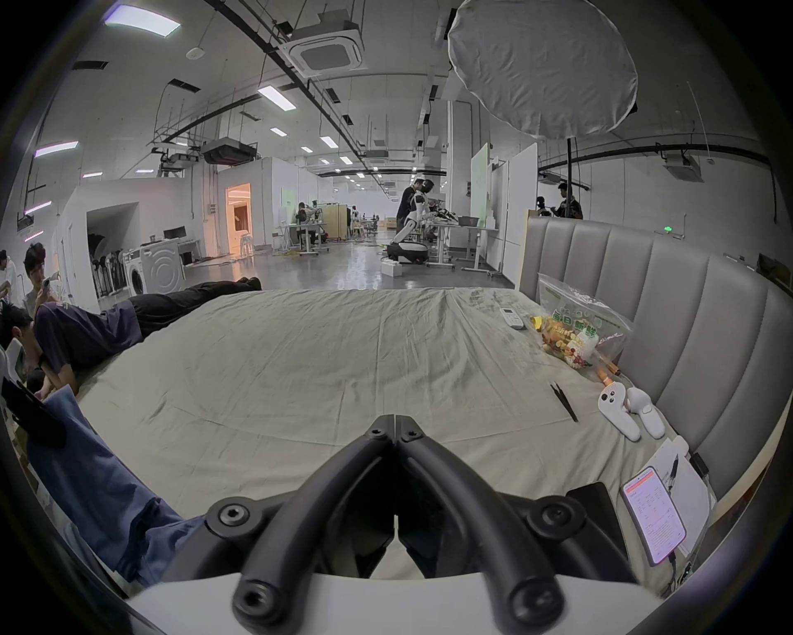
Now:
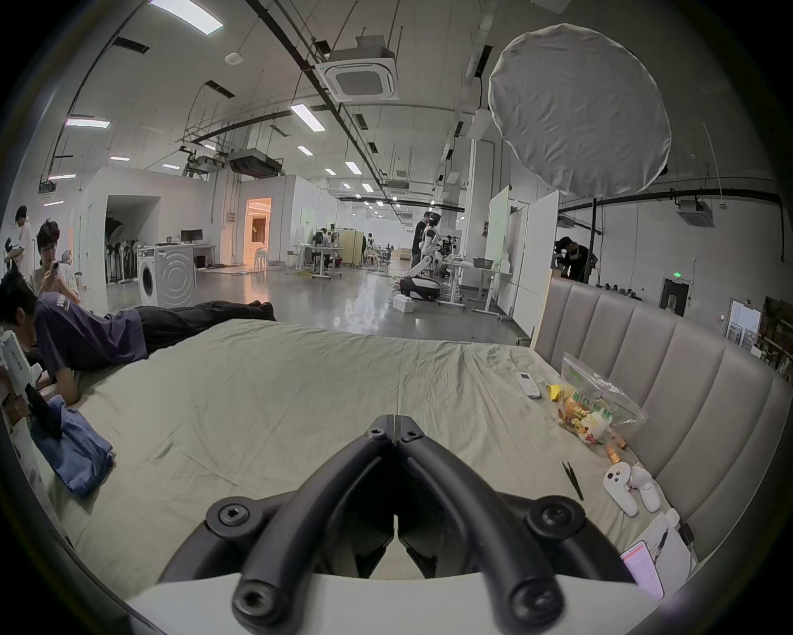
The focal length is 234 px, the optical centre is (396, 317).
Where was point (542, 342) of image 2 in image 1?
[525, 281]
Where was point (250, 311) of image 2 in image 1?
[238, 286]
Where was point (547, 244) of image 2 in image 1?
[528, 197]
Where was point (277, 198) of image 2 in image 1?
[255, 182]
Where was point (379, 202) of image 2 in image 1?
[360, 174]
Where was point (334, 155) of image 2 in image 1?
[309, 132]
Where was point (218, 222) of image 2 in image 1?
[199, 216]
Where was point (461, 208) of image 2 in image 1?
[443, 172]
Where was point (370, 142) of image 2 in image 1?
[344, 115]
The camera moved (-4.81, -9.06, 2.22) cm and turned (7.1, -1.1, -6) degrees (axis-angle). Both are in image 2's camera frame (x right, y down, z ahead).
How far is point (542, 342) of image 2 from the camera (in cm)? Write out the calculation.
In image 1: (525, 281)
Lens distortion: too large to triangulate
Depth: about 90.3 cm
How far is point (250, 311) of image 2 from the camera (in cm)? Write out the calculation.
In image 1: (238, 286)
Lens distortion: too large to triangulate
Depth: about 117.5 cm
